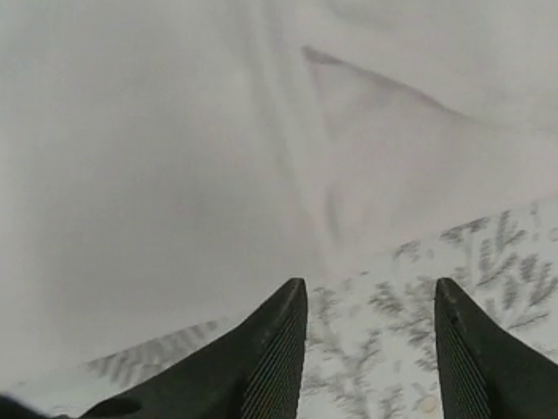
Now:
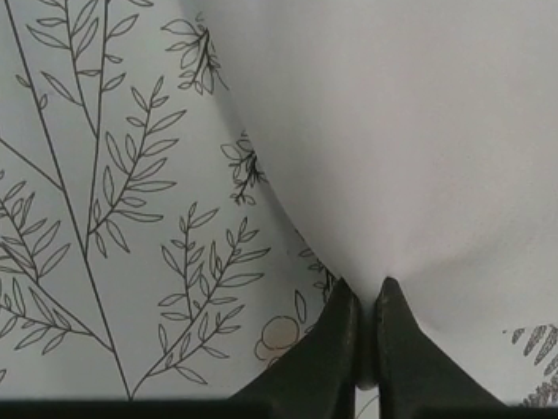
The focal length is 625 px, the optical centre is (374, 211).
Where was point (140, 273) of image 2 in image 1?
out of view
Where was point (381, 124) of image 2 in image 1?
out of view
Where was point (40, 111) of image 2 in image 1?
out of view
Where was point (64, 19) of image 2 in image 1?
out of view
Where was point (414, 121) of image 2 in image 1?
out of view
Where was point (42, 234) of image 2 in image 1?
out of view
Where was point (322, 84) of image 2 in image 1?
out of view
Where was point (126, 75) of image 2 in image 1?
out of view
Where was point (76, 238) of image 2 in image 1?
out of view
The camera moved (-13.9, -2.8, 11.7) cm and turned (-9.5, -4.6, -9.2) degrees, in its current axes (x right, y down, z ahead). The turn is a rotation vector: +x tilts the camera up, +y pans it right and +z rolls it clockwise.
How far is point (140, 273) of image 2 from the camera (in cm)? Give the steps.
In image 1: out of view, so can't triangulate
Depth by eye ≈ 14.2 cm
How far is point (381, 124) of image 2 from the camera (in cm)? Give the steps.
In image 1: out of view, so can't triangulate
Depth by eye ≈ 14.2 cm
